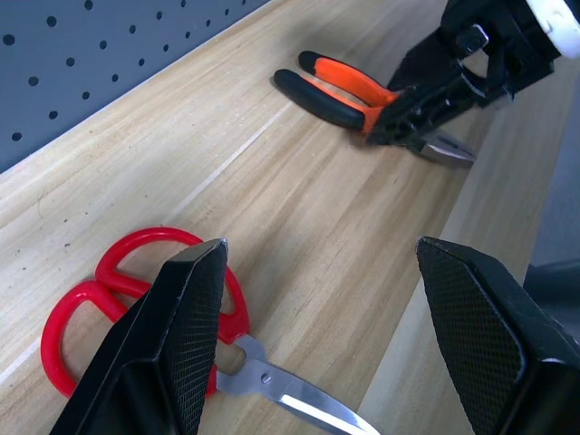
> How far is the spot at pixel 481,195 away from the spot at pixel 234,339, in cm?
18.4 cm
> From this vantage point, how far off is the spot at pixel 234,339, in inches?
6.7 in
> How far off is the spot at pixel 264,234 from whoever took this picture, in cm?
20.5 cm
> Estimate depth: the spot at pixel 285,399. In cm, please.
15.9 cm
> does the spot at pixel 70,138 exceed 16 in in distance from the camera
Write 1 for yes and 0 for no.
0
